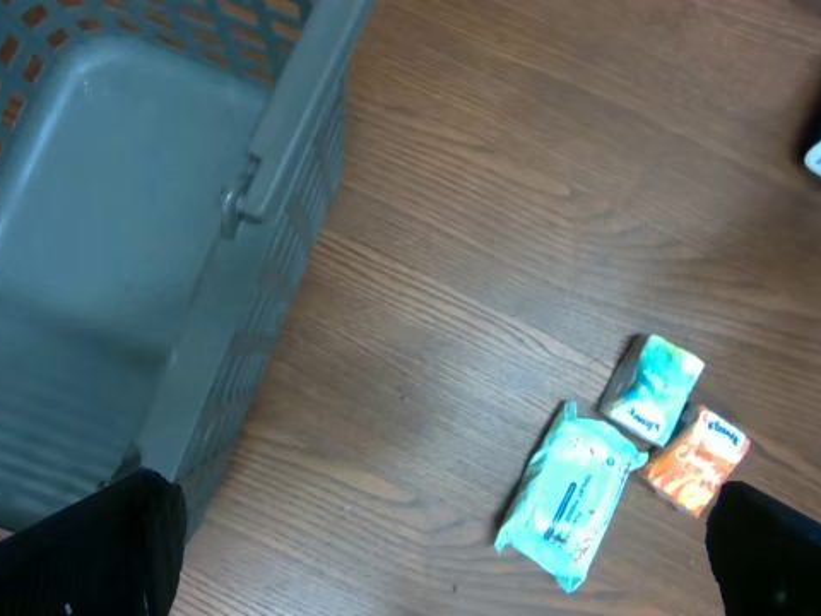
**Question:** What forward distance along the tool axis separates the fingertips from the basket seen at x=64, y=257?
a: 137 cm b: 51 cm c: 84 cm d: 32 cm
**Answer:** d

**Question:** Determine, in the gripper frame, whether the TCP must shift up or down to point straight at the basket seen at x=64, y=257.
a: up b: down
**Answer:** b

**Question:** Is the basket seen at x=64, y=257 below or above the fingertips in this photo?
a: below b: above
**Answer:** b

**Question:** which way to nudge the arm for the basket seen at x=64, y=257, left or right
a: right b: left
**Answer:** b

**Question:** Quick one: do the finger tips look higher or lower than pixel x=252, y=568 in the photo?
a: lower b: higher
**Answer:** b

